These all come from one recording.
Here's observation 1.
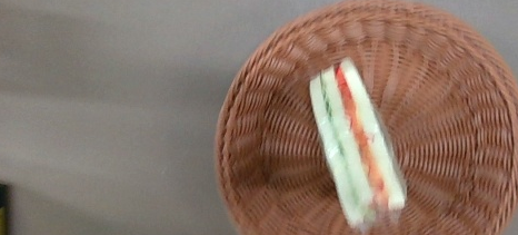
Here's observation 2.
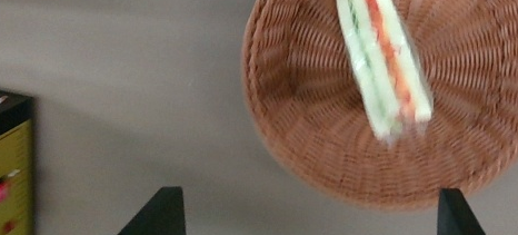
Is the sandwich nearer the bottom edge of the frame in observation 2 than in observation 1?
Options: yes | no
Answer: no
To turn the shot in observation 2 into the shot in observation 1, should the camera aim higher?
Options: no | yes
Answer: yes
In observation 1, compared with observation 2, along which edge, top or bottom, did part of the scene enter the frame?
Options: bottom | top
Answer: top
